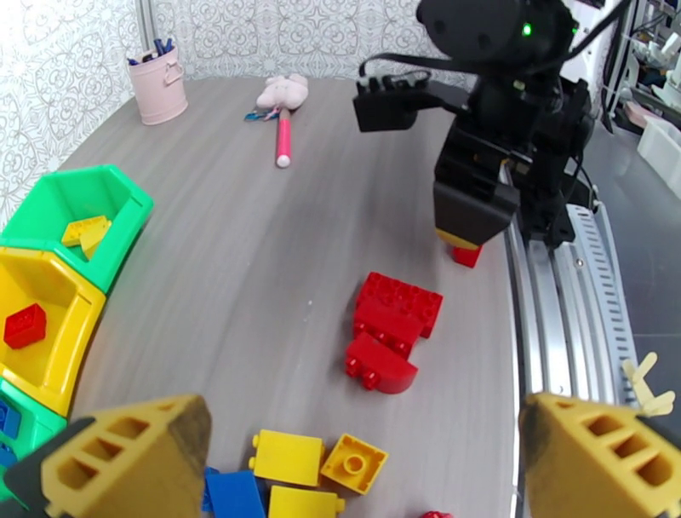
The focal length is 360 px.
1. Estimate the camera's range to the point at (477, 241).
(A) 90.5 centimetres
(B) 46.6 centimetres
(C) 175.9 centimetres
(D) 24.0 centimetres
(D) 24.0 centimetres
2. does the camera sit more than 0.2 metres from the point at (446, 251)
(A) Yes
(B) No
(A) Yes
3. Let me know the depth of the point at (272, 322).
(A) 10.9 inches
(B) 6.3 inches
(A) 10.9 inches
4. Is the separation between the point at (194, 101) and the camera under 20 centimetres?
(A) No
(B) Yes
(A) No
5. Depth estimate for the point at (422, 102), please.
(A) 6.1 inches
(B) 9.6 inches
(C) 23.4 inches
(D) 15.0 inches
(B) 9.6 inches
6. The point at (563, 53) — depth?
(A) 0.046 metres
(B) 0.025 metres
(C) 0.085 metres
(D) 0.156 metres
(D) 0.156 metres
